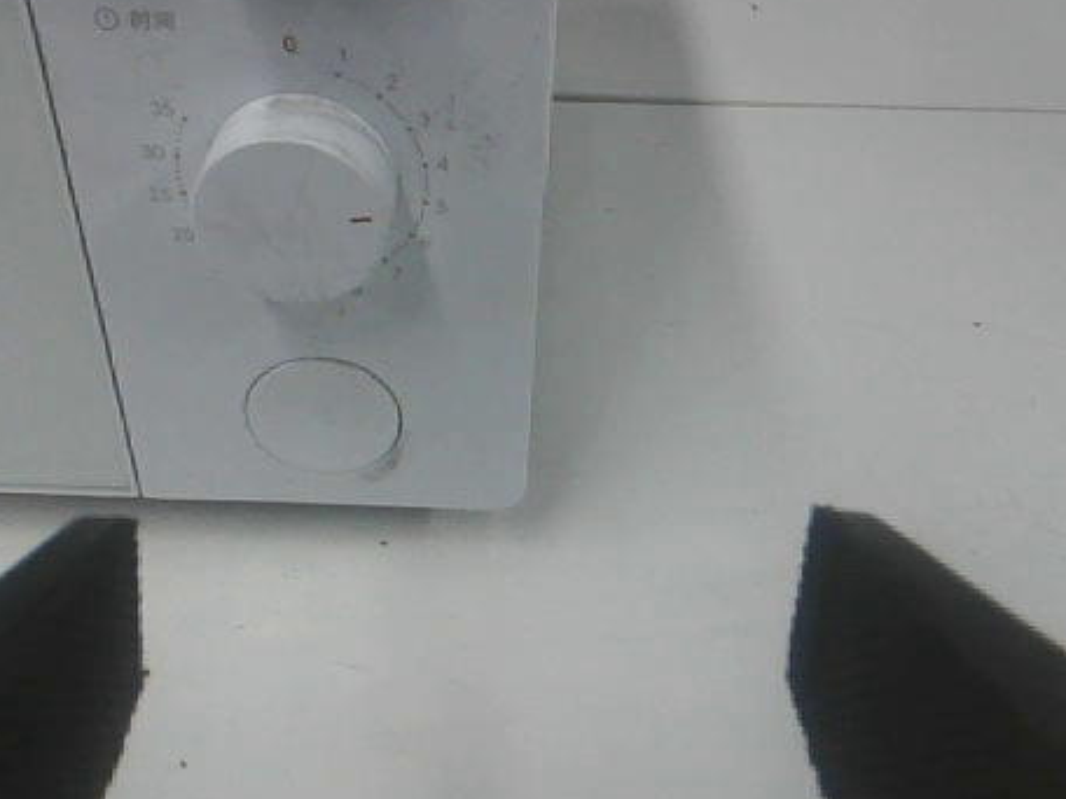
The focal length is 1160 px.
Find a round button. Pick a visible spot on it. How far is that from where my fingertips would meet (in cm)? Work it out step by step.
Where the fingertips would meet: pixel (470, 596), depth ≈ 12.0 cm
Round button: pixel (319, 414), depth ≈ 26.3 cm
Forward = object depth - fingertip depth = 26.3 - 12.0 = 14.3 cm
Right of the fingertips ≈ -3.4 cm
Down from the fingertips ≈ -0.4 cm
Total distance = √(forward² + right² + down²) = √(14.3² + (-3.4)² + (-0.4)²) = 14.7 cm
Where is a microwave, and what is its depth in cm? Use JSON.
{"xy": [136, 87], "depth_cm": 21.7}
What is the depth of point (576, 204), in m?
0.426
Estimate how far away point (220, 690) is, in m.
0.261
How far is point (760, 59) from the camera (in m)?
0.522
